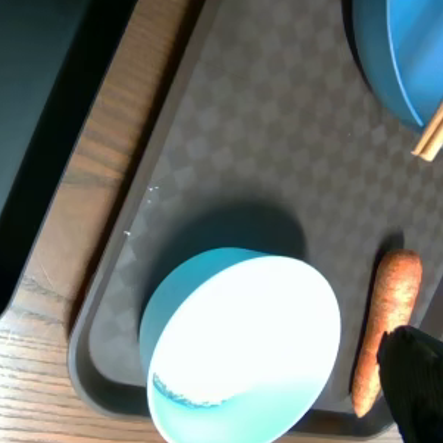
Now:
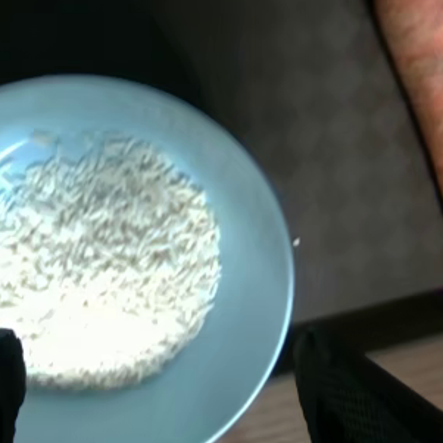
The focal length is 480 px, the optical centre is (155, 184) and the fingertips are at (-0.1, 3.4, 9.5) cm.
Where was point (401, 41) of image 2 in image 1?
[384, 290]
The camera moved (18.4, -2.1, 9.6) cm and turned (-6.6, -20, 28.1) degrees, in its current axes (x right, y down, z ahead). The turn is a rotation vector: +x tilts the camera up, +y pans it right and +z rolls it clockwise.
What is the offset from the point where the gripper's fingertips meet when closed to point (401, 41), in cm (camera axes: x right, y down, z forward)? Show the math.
Same point in image 1: (384, 290)
Lens distortion: small
Corrected for the turn = (384, 290) rotated by (6.6, 20, -28.1) degrees = (653, 55)
Disparity in x = 653 - 401 = 252 px
Pixels from centre = 653 - 155 = 498 px
Depth = (focal length · move right - pixels from centre · move ahead) / disparity = (480 · 18.4 - 498 · 9.6) / 252 = (8832 - 4780.8) / 252 = 4051.2 / 252 = 16.1 cm
Right of the camera = (x - centre x) · depth / focal length = (401 - 155) · 16.1 / 480 = 8.3 cm
Down from the camera = (y - centre y) · depth / focal length = (41 - 184) · 16.1 / 480 = -4.8 cm
From the fingertips = (right, down, depth) - fingertips = (8.3, -4.8, 16.1) - (-0.1, 3.4, 9.5) = (8.4, -8.2, 6.6) cm
Is that point where the fingertips would close? no
